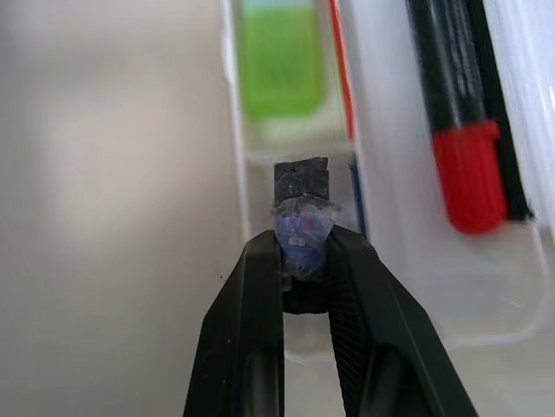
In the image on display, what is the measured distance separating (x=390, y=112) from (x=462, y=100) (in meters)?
0.02

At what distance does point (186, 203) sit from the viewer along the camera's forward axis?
0.13 m

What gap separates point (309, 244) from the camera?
0.08 meters

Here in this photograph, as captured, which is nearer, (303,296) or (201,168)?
(303,296)

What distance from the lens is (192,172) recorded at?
0.13 m

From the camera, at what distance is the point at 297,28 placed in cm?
12.2

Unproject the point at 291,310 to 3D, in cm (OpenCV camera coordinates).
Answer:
(0.5, 2.7, 9.1)

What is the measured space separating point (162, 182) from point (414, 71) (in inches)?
3.95

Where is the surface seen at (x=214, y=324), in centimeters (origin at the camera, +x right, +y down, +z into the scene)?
(-1.1, 2.2, 6.5)

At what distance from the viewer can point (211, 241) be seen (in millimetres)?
122

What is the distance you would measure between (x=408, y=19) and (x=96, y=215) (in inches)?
5.39

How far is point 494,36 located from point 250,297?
0.12 m

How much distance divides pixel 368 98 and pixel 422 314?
0.08m

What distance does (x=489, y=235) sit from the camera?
4.44 inches

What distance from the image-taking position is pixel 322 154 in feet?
0.39

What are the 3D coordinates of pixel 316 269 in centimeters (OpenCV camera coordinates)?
(1.1, 1.5, 8.4)

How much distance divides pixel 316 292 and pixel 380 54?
86 millimetres

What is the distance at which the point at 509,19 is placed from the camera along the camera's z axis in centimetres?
11.1

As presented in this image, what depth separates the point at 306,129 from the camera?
4.76 inches

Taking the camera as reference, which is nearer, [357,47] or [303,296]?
[303,296]
